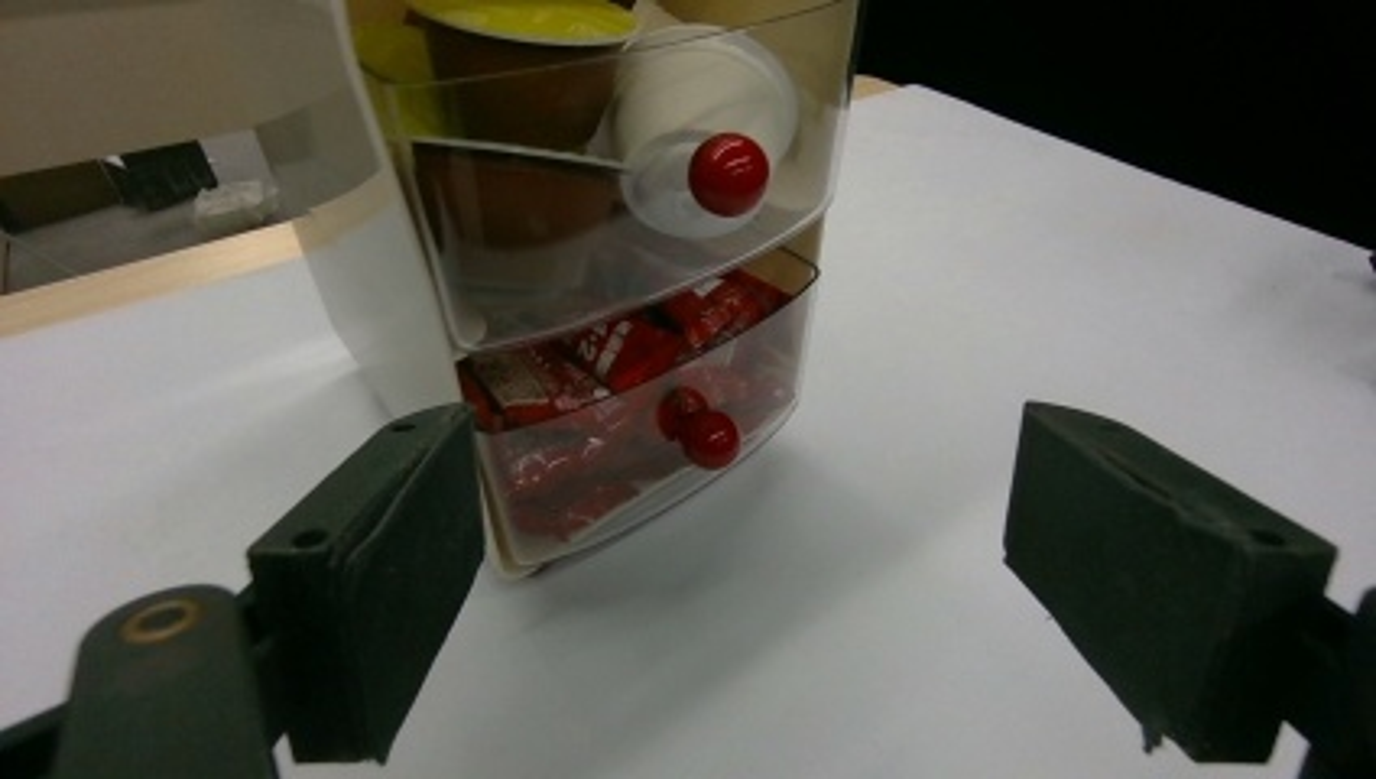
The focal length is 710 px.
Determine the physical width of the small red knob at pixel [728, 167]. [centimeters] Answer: 1.6 centimetres
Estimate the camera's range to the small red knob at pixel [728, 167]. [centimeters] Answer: 14.4 centimetres
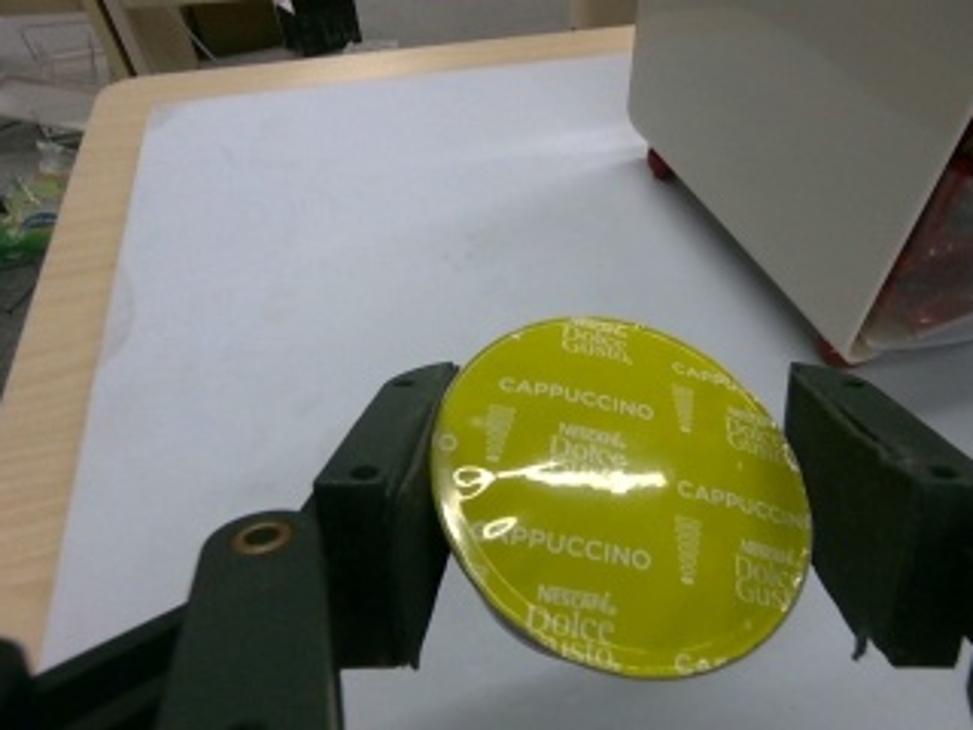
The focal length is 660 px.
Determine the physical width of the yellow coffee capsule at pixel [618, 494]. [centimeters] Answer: 4.9 centimetres
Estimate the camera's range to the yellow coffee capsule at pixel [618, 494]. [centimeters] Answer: 8.4 centimetres
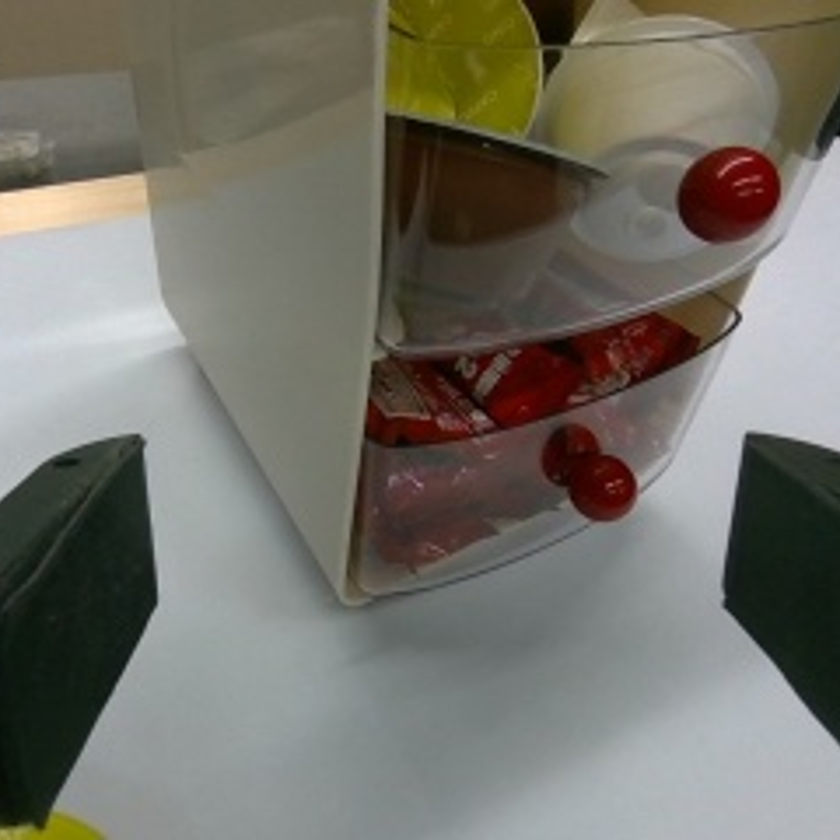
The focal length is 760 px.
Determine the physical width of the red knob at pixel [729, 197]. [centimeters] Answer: 1.7 centimetres
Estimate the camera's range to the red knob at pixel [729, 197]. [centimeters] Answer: 13.3 centimetres
